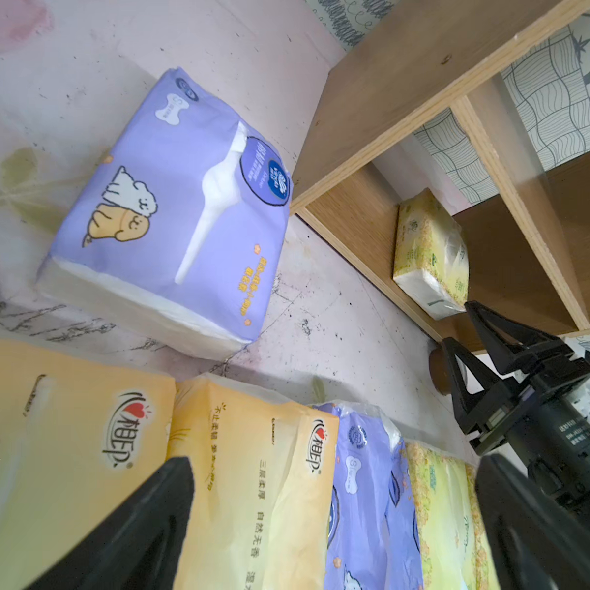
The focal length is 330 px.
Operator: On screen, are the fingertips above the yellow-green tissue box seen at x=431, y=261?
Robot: no
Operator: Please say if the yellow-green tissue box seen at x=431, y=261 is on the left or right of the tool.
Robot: right
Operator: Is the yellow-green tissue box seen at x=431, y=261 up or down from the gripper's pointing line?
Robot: down
